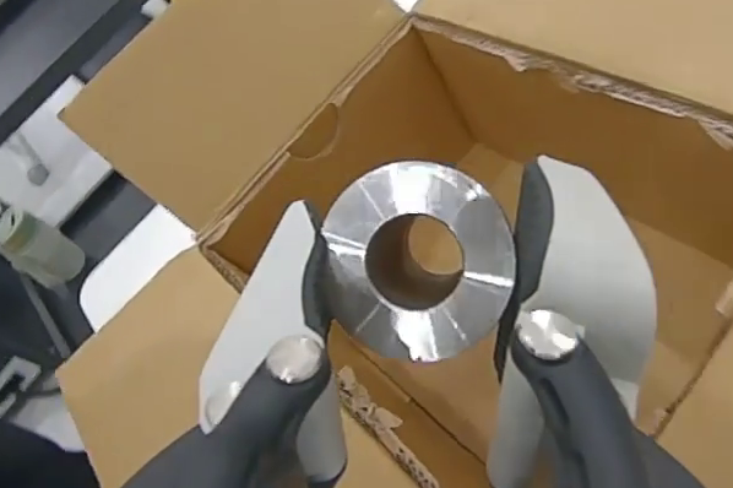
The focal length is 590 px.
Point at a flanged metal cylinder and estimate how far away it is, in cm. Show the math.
Pixel: (449, 296)
Edges: (412, 160), (427, 361)
Span in the image = sqrt((427 - 412)**2 + (361 - 160)**2) = 202 px
Actual span ~ 3.7 cm
Depth = focal length * actual span / span in the image = 590 * 3.7 / 202 = 10.8 cm
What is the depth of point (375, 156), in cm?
47.4
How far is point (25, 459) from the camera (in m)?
0.844
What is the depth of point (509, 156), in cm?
51.9
